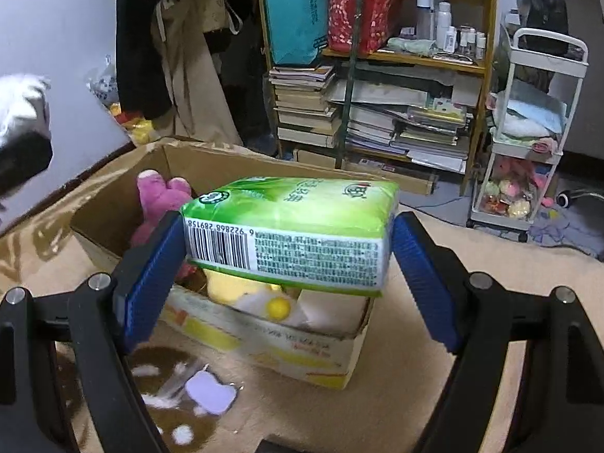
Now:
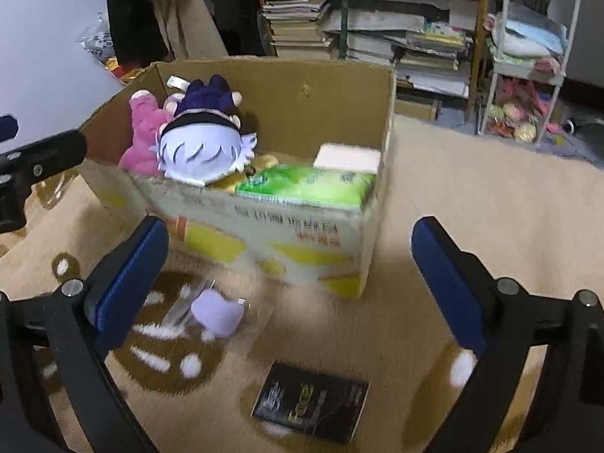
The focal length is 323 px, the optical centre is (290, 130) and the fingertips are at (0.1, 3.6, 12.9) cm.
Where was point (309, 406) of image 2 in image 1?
out of view
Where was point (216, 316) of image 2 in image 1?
[208, 396]
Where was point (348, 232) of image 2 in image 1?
[339, 350]
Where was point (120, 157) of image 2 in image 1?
[126, 239]
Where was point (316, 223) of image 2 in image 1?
[311, 341]
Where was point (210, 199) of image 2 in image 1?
[213, 308]
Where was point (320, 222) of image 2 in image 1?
[314, 341]
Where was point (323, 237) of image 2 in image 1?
[315, 350]
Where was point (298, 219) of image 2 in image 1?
[294, 336]
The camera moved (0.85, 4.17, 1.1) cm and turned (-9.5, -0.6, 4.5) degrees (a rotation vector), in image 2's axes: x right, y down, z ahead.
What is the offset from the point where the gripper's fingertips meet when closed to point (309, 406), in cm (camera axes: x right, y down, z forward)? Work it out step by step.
Match in image 1: out of view, so can't triangulate
Depth by eye ≈ 14.0 cm
Right of the camera ≈ 1.1 cm
Down from the camera ≈ 16.5 cm
From the fingertips = (right, down, depth) - fingertips = (1.1, 16.5, 14.0) - (0.1, 3.6, 12.9) = (1.0, 12.9, 1.1) cm
Between the fingers? no
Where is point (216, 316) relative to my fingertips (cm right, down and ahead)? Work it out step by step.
Match in image 1: (208, 396)
Lens distortion: too large to triangulate
Depth by eye ≈ 19.9 cm
Right of the camera ≈ -5.3 cm
Down from the camera ≈ 13.3 cm
From the fingertips = (right, down, depth) - fingertips = (-5.3, 13.3, 19.9) - (0.1, 3.6, 12.9) = (-5.4, 9.7, 7.0) cm
Between the fingers? no
